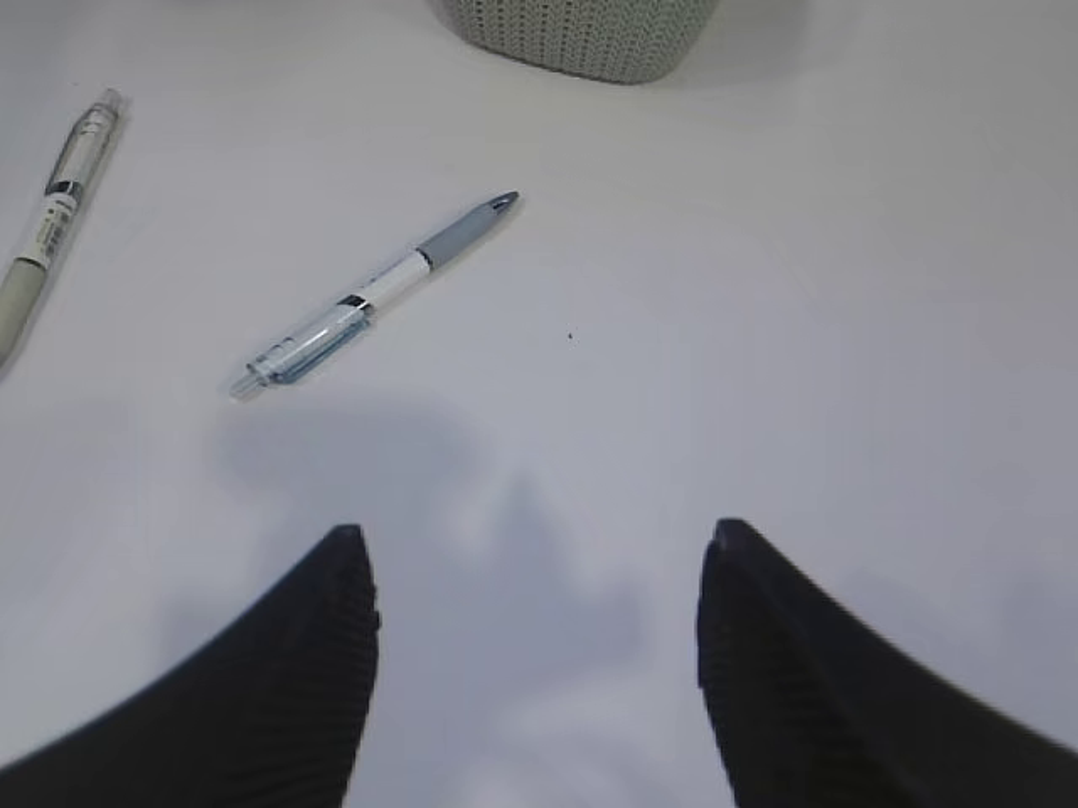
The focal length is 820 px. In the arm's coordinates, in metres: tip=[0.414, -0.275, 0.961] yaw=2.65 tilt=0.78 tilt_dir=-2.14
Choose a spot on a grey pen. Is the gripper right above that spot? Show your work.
Grey pen: at (300, 352)
Where the gripper would land: (482, 620)
Gap right in the image: about -0.072 m
Gap up in the image: about 0.100 m
Image right, in the arm's axes = (cos(yaw), sin(yaw)) = (cos(2.65), sin(2.65)) = (-0.882, 0.472)
Image up, in the arm's axes = (-sin(yaw), cos(yaw)) = (-0.472, -0.882)
Move = gap right * image right + gap up * image up = -0.072 * (-0.882, 0.472) + 0.100 * (-0.472, -0.882) = (0.016, -0.122) m
Target = tip + move = (0.414, -0.275) + (0.016, -0.122) = (0.430, -0.397) m
Distance to move = sqrt(0.016^2 + (-0.122)^2) = 0.123 m
Lined up (within 0.02 m)? 0.123 >= 0.02, so no
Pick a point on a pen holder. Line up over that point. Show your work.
Pen holder: at (608, 41)
Where the gripper would land: (482, 620)
Gap right in the image: about 0.054 m
Gap up in the image: about 0.253 m
Image right, in the arm's axes = (cos(yaw), sin(yaw)) = (cos(2.65), sin(2.65)) = (-0.882, 0.472)
Image up, in the arm's axes = (-sin(yaw), cos(yaw)) = (-0.472, -0.882)
Move = gap right * image right + gap up * image up = 0.054 * (-0.882, 0.472) + 0.253 * (-0.472, -0.882) = (-0.167, -0.198) m
Target = tip + move = (0.414, -0.275) + (-0.167, -0.198) = (0.247, -0.473) m
Distance to move = sqrt((-0.167)^2 + (-0.198)^2) = 0.259 m
Lined up before moving (within 0.02 m)? 0.259 >= 0.02, so no
